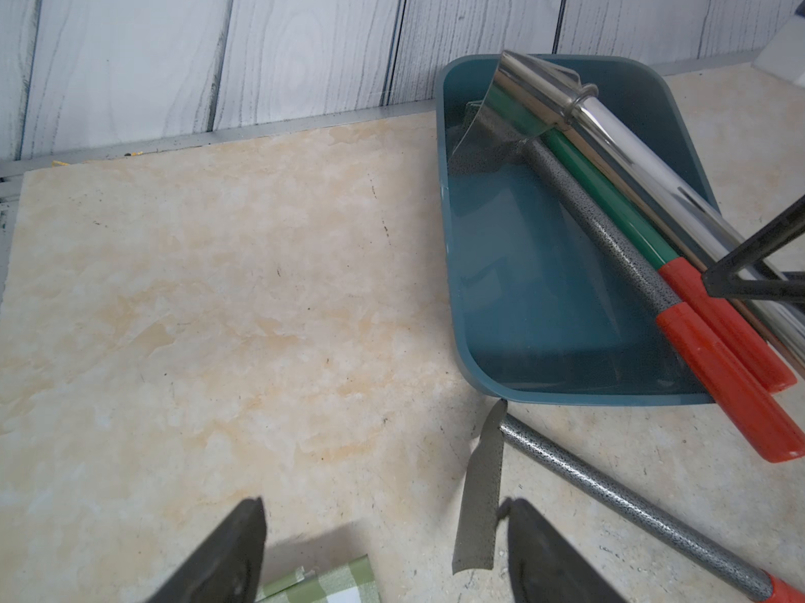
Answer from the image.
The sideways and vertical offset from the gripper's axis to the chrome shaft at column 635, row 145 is 0.216m right and 0.078m up.
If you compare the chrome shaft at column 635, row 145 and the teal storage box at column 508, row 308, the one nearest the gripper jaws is the teal storage box.
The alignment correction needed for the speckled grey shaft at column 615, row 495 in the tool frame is 0.190m right and 0.152m down.
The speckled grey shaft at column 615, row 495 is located 0.271m from the end effector's fingertips.
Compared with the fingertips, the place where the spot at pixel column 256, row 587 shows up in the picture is lower.
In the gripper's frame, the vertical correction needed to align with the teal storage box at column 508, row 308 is 0.061m down.
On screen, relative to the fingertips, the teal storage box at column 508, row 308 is higher.
